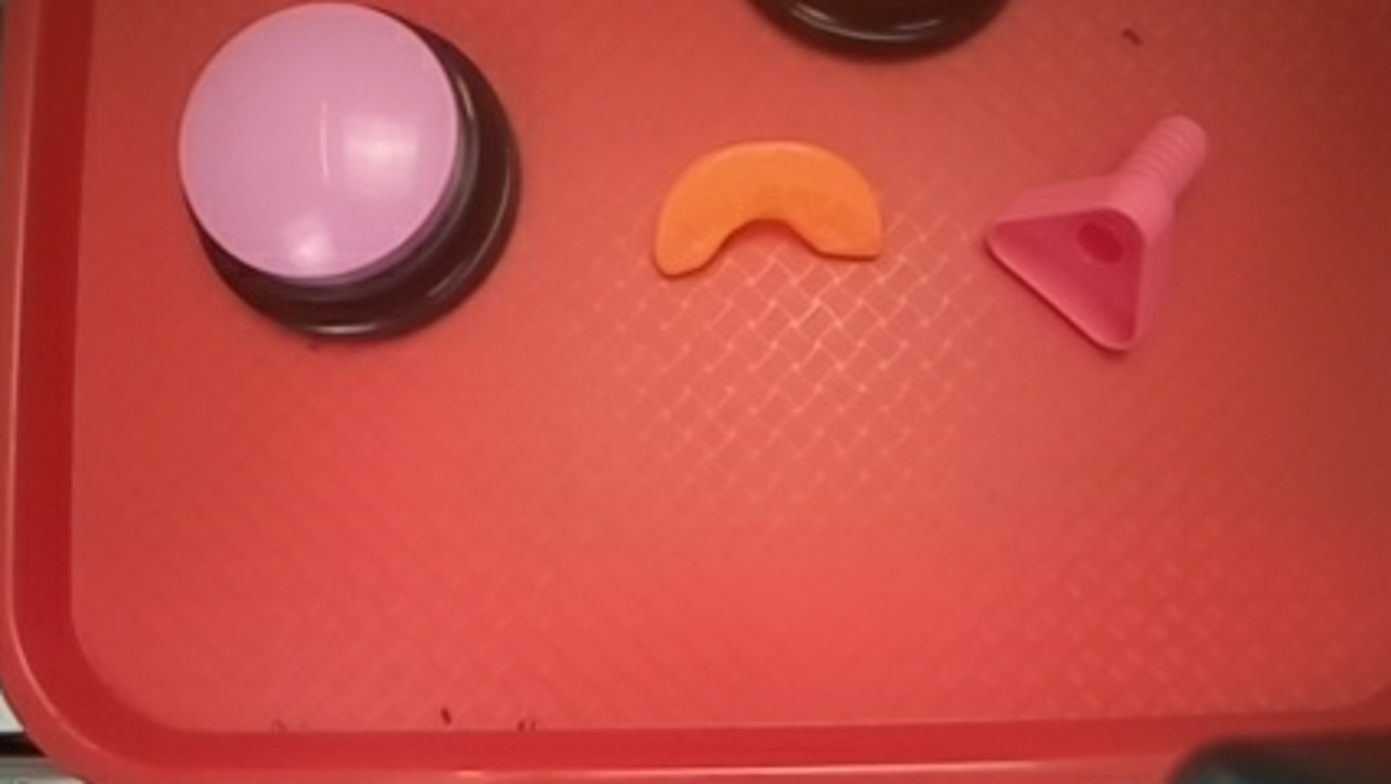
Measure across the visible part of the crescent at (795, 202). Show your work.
True span ≈ 5.7 cm
Edge pixels: (660, 214), (878, 195)
Apparent span = √((878 - 660)² + (214 - 195)²) = 219 px
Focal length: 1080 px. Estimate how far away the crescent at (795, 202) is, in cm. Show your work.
Depth = focal length · true span / apparent span = 1080 · 5.7 / 219 = 28.1 cm
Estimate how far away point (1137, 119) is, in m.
0.300
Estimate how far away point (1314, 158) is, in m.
0.301
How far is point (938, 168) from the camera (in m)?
0.296
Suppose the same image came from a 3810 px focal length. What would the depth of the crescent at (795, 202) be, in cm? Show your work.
Depth = focal length · true span / apparent span = 3810 · 5.7 / 219 = 99.2 cm
